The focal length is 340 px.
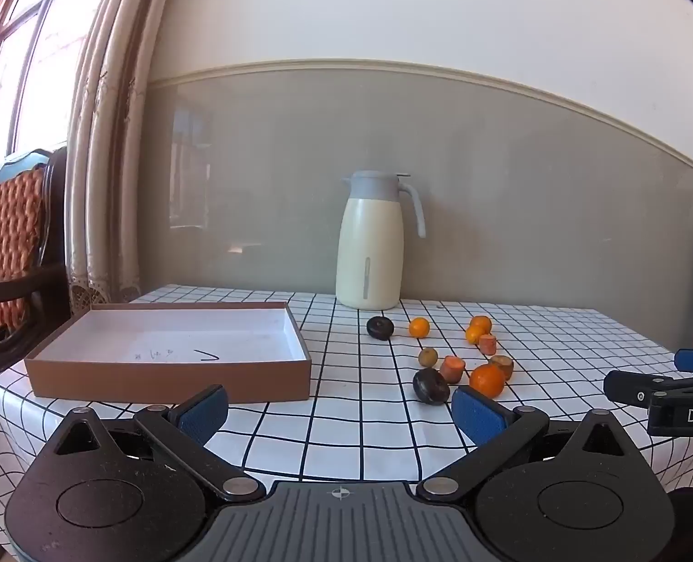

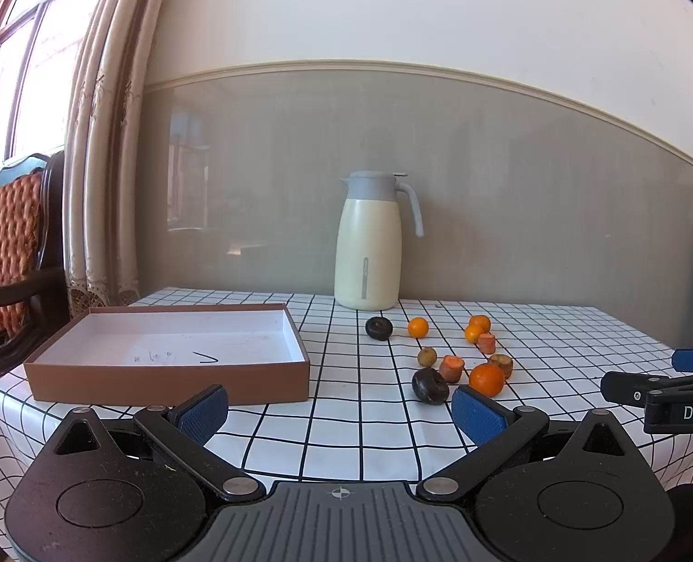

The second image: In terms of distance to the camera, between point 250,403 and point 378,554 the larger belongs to point 250,403.
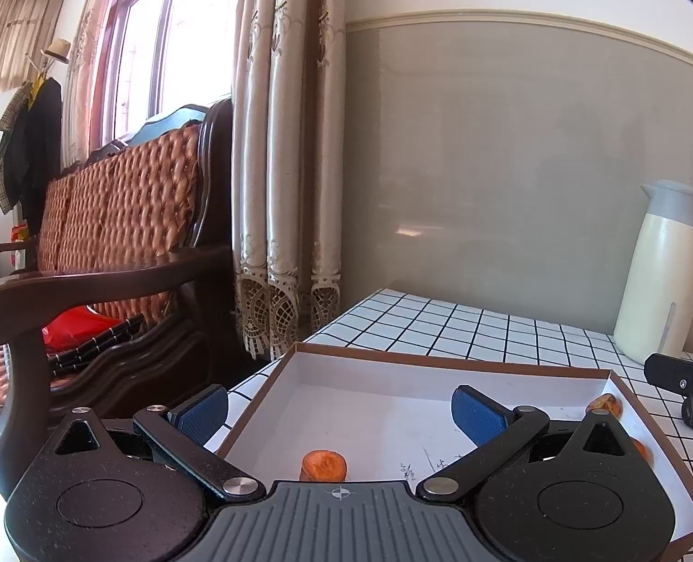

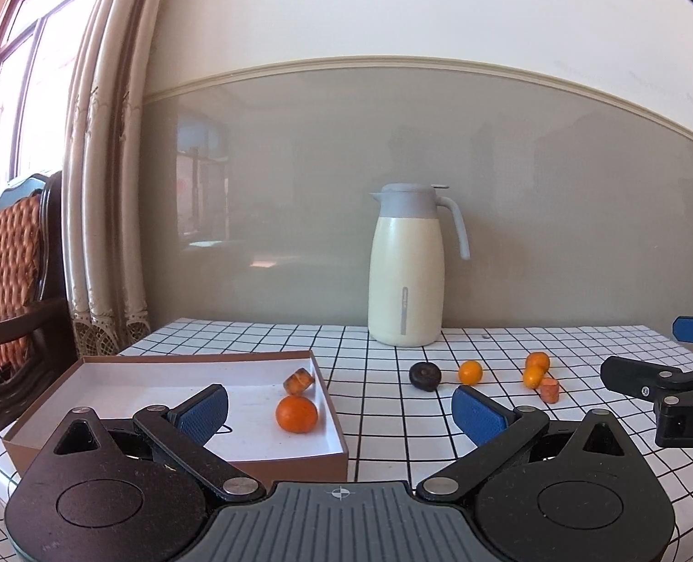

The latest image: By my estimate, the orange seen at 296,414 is 0.316 meters from the camera.
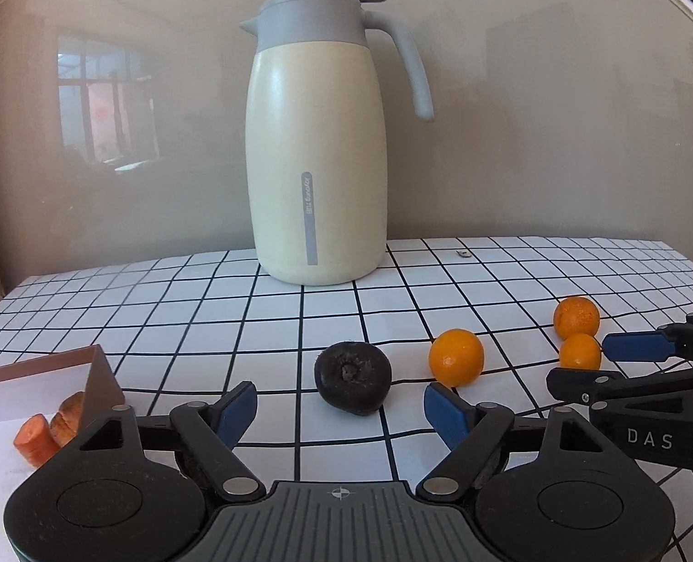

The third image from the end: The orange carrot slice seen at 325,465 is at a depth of 0.188 meters.
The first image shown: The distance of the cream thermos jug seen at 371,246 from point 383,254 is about 0.028 meters.
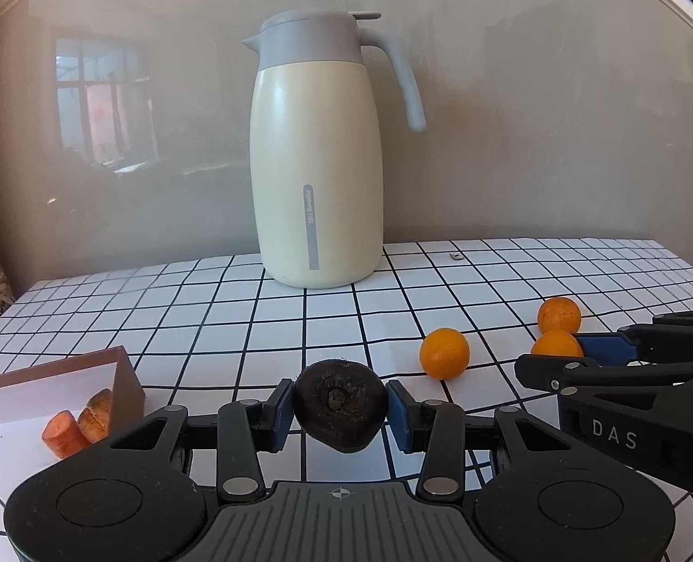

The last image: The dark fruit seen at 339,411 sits 0.128 meters from the camera.
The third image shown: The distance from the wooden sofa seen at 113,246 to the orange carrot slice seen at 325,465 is 0.905 meters.
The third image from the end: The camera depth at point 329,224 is 0.677 meters.
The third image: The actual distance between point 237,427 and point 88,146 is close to 1.771 meters.
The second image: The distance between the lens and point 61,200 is 0.650 meters.
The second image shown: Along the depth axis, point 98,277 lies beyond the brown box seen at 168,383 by 0.365 meters.
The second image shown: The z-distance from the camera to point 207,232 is 0.780 meters.
